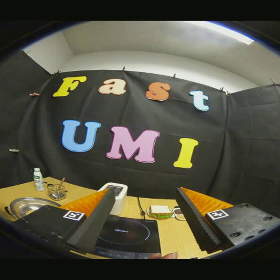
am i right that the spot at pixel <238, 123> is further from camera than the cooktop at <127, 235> Yep.
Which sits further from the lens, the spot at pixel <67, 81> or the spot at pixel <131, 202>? The spot at pixel <67, 81>.
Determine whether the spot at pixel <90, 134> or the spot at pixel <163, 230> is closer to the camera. The spot at pixel <163, 230>.
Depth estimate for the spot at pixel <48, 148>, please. 0.788 metres.
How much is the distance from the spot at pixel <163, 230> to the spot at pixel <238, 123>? 0.987 metres.
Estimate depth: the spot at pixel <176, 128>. 0.808 metres.
